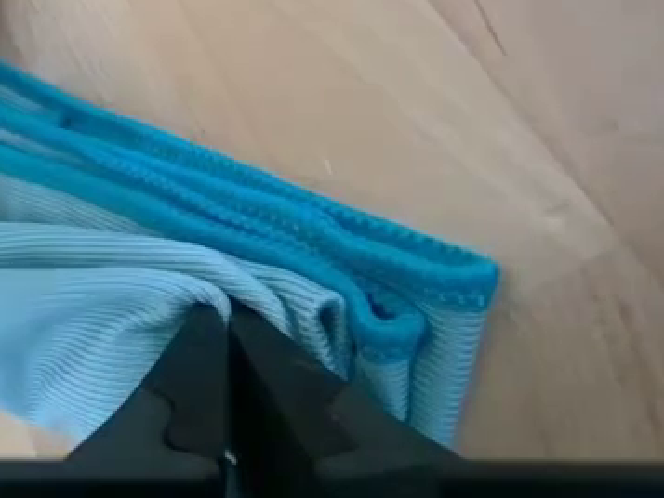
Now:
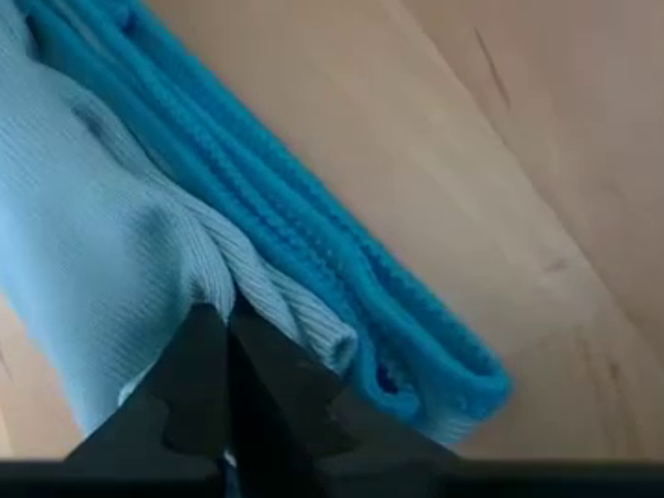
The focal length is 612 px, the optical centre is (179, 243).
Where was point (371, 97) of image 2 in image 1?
[365, 58]
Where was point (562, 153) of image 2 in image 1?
[558, 95]
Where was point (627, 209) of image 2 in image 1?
[627, 145]
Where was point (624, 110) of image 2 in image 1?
[618, 47]
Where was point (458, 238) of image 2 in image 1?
[459, 190]
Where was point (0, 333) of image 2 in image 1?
hidden
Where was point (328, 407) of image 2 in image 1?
on the gripper
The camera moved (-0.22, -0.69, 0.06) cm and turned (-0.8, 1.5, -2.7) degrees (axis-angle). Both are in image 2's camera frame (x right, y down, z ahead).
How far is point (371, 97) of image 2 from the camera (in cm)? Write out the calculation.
In image 1: (365, 58)
Lens distortion: small
With the camera's turn undone = (365, 58) rotated by (0.8, -1.5, 2.7) degrees = (357, 59)
Parallax in y = 59 - 97 = -38 px
Pixels from centre = 59 - 243 = -184 px
Depth = (focal length * move down - pixels from centre * move ahead) / parallax = (612 * (-0.69) - (-184) * 0.06) / (-38) = (-422.28 - (-11.04)) / (-38) = -411.24 / (-38) = 10.8 cm
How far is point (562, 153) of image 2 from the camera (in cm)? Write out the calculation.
In image 1: (558, 95)
Lens distortion: small
With the camera's turn undone = (558, 95) rotated by (0.8, -1.5, 2.7) degrees = (544, 106)
Parallax in y = 106 - 153 = -47 px
Pixels from centre = 106 - 243 = -137 px
Depth = (focal length * move down - pixels from centre * move ahead) / parallax = (612 * (-0.69) - (-137) * 0.06) / (-47) = (-422.28 - (-8.22)) / (-47) = -414.06 / (-47) = 8.8 cm
